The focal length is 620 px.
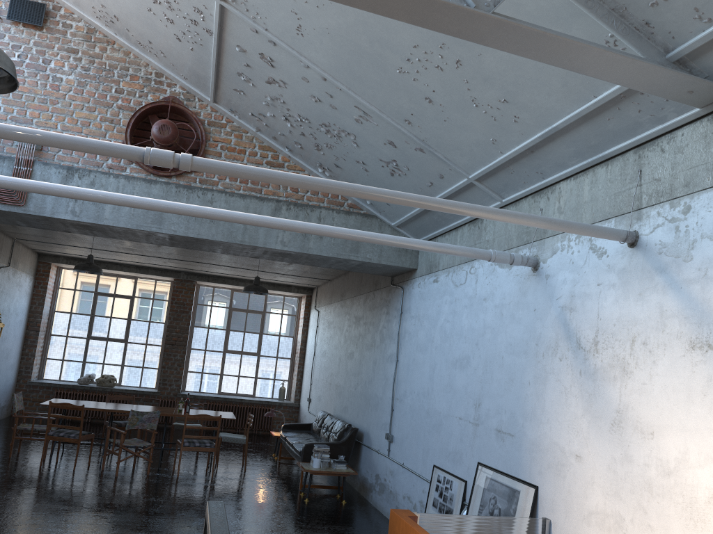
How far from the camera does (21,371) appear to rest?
14.7 m

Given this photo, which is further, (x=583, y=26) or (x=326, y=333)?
(x=326, y=333)

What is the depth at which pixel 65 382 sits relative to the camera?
1524 centimetres

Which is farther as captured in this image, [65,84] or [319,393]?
[319,393]

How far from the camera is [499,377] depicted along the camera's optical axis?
5.90 m

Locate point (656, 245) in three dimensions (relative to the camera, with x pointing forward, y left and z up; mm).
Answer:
(4069, -1980, 140)

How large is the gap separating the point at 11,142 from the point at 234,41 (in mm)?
3342

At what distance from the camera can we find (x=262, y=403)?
15.9 meters

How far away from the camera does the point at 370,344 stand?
10.4 meters

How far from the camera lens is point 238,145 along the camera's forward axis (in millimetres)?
8302

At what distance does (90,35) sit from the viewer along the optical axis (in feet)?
26.2

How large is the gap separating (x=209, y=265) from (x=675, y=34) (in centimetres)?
1202

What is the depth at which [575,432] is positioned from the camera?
465 centimetres

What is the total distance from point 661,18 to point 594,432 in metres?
2.75

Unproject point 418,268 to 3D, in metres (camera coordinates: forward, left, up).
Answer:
(8.57, -0.87, -0.02)

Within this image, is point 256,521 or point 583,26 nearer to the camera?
point 583,26

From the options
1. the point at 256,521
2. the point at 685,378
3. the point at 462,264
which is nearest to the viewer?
the point at 685,378

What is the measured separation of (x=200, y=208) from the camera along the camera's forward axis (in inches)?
189

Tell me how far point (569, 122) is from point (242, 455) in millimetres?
8861

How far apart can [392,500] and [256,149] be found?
5.10m

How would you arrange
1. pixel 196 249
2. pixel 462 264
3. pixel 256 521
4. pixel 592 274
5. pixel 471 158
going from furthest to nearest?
1. pixel 196 249
2. pixel 256 521
3. pixel 462 264
4. pixel 471 158
5. pixel 592 274

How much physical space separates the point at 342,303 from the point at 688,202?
9395 millimetres

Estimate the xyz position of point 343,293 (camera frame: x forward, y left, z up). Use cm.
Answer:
(1294, 27, -56)
